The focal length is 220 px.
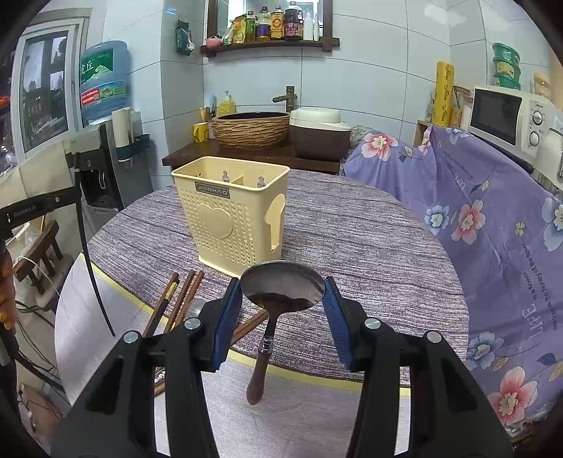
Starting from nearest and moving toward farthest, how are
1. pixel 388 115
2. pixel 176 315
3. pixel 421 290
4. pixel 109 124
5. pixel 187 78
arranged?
pixel 176 315 < pixel 421 290 < pixel 109 124 < pixel 187 78 < pixel 388 115

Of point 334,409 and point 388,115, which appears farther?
point 388,115

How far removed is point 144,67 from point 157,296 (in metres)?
1.063

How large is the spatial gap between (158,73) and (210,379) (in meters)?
1.120

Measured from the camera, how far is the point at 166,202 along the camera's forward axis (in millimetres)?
504

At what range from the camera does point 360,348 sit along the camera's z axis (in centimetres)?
6.7

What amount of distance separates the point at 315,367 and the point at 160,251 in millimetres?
322

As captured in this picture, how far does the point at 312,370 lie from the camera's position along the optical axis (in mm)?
198

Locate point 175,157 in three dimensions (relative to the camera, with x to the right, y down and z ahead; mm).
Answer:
(-488, -319, 867)

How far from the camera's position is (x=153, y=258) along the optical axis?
335 millimetres

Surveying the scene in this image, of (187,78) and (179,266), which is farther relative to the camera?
(187,78)

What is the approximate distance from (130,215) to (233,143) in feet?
1.750

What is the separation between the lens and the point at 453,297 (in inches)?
10.06

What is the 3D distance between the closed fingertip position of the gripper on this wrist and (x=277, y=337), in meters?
0.140

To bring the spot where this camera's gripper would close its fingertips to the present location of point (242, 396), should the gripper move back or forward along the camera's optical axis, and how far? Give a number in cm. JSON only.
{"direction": "forward", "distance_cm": 4.1}

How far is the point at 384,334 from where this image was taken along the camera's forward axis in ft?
0.221

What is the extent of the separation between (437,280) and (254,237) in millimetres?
305

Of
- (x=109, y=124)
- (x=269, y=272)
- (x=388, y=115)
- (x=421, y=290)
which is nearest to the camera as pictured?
(x=269, y=272)

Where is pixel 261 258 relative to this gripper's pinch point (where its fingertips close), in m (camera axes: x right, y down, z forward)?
(-0.027, 0.002, 0.135)

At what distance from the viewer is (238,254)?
0.910 feet

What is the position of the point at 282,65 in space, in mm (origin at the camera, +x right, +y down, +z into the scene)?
(1, -884, 946)

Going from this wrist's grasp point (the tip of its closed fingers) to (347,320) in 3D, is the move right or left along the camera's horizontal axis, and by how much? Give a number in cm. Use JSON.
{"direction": "right", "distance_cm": 2.5}

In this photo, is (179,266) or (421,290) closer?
(421,290)

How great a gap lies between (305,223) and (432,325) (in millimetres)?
295

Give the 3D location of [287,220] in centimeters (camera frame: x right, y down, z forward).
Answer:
(1.0, -1.5, 43.5)

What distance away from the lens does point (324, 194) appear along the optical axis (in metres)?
0.527

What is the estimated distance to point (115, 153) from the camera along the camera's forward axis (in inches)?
27.92
